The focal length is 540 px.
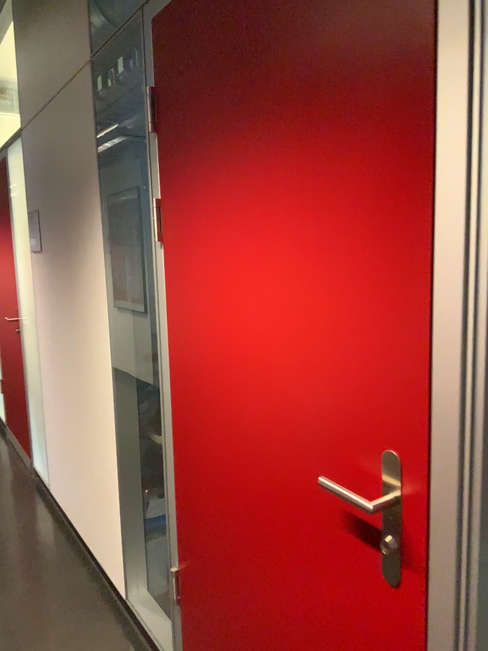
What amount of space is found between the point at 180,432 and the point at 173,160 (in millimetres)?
772

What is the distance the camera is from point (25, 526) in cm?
290

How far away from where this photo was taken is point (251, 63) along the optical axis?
1.10 m

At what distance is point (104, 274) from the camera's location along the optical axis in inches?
79.7

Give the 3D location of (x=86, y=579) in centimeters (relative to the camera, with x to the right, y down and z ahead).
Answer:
(-70, 117, 242)

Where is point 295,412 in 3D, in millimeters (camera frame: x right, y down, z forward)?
(106, 190, 1099)

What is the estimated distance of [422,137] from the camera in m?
0.77

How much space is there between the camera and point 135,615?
211 cm

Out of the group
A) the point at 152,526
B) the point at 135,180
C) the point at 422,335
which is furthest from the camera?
the point at 135,180

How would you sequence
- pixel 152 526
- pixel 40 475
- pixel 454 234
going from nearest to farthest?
pixel 454 234 < pixel 152 526 < pixel 40 475

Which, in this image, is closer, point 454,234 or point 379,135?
point 454,234

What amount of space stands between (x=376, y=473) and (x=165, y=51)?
1.19 metres

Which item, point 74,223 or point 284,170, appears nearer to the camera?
point 284,170

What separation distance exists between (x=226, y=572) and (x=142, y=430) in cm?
80

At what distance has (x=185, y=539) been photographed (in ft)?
5.34

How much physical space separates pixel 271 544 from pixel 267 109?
932 mm

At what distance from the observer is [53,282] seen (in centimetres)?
266

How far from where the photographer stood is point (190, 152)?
136 cm

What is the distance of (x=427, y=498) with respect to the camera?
83 cm

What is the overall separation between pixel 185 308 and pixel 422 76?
886 millimetres

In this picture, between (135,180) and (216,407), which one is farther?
(135,180)

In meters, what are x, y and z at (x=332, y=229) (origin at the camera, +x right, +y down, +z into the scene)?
(0.16, -0.16, 0.95)

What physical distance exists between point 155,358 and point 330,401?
45.9 inches
